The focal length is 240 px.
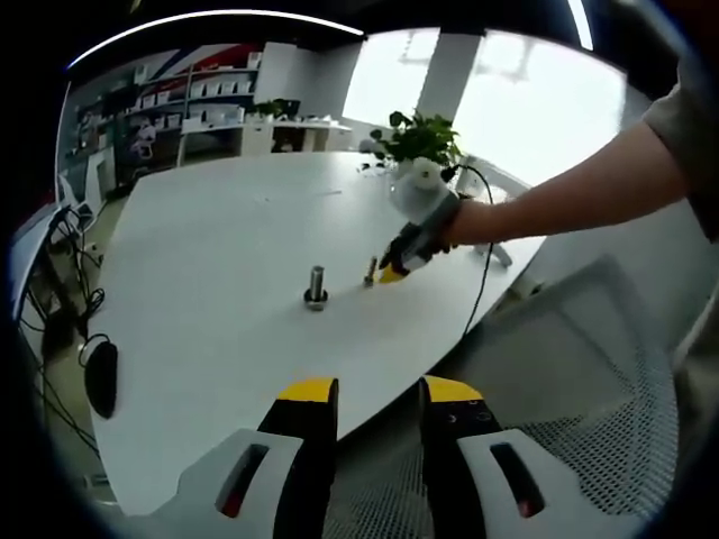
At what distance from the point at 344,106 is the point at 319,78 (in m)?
1.32

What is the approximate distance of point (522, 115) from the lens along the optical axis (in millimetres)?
1759

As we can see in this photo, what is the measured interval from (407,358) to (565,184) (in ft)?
1.03

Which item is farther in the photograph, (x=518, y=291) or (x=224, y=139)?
(x=224, y=139)

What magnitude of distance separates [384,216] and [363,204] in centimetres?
8.4

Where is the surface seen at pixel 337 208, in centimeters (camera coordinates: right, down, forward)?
(-11.1, -18.7, 65.2)

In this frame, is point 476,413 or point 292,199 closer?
point 476,413

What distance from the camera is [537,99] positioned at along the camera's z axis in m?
1.56

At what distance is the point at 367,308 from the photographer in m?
0.38

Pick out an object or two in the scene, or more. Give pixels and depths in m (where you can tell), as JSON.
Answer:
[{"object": "potted plant", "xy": [418, 142], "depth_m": 0.927}, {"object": "mesh chair", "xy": [584, 359]}, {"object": "black cable", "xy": [483, 282]}, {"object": "black mouse", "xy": [101, 376]}, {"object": "stud", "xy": [316, 282], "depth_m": 0.326}]

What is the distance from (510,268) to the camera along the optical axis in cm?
63.0

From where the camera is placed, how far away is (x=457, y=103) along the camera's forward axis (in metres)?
2.18

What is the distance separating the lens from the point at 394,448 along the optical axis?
0.719ft

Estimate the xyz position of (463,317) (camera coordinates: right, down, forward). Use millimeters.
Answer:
(162, 80, 419)

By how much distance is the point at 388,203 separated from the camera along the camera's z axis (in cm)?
77.0

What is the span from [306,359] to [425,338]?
0.18 meters

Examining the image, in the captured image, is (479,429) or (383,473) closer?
(479,429)

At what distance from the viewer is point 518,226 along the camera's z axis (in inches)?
9.89
